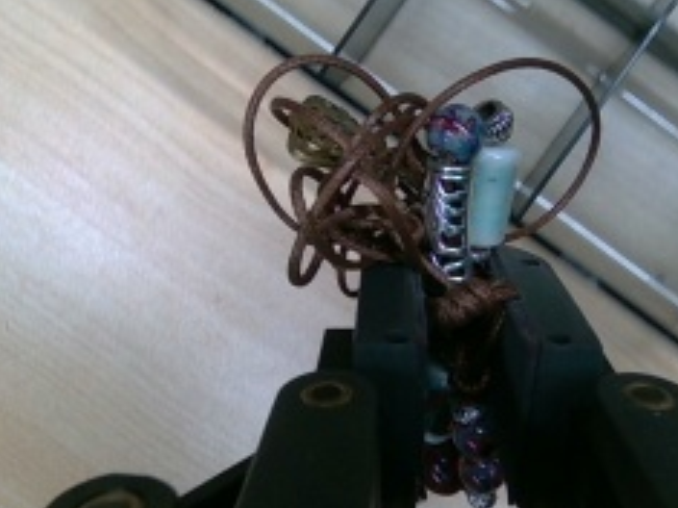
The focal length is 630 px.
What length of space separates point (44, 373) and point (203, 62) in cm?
10.2

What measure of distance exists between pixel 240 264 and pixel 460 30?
90mm

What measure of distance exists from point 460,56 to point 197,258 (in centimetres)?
9.4

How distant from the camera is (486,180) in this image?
0.296ft

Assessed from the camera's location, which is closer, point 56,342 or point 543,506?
point 543,506

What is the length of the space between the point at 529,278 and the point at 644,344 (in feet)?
0.344

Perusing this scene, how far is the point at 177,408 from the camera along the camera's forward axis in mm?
188

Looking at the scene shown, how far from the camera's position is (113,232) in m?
0.188

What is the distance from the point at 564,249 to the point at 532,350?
0.360ft

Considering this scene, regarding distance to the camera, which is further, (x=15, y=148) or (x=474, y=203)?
(x=15, y=148)

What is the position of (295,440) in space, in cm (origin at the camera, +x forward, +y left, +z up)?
(6.3, 0.4, -1.9)

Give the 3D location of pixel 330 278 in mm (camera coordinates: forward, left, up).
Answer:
(182, 2, -7)

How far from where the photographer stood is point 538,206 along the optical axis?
0.173 metres

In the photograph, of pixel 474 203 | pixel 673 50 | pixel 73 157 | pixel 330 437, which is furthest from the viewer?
pixel 73 157

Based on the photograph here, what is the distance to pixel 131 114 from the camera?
18.5 cm

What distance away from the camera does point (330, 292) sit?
0.182 m

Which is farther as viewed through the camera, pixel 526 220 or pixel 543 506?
pixel 526 220

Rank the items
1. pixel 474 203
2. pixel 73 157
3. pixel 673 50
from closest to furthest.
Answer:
pixel 474 203, pixel 673 50, pixel 73 157

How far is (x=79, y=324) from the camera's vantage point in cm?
19.0

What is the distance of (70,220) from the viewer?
18.9cm

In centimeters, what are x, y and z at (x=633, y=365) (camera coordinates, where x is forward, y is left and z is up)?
(17.3, -8.5, -3.2)

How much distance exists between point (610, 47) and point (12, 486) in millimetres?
215

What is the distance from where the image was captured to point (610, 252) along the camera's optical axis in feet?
0.564
